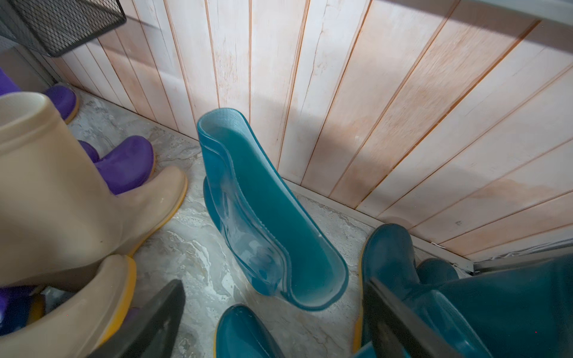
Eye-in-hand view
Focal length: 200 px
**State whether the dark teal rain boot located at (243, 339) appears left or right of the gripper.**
left

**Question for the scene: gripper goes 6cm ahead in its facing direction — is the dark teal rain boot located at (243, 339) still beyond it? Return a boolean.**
True

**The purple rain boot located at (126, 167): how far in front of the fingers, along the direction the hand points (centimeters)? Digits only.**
30.0

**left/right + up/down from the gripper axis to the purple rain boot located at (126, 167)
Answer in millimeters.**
299 left and 74 down

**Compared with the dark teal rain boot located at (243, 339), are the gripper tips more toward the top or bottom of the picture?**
Top

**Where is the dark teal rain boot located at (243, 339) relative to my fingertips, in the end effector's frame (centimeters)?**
4.4 left, 22.0 down and 8.9 forward

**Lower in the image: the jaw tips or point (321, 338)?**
Point (321, 338)

